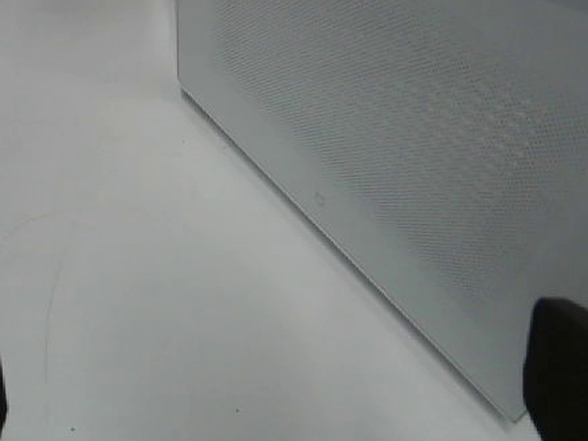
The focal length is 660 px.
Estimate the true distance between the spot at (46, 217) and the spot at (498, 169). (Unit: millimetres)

300

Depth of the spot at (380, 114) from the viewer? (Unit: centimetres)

34.8

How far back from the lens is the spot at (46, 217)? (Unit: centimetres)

44.8

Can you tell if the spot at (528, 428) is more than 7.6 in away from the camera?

yes

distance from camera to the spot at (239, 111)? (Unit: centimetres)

47.1

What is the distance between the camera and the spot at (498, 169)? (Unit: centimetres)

30.1

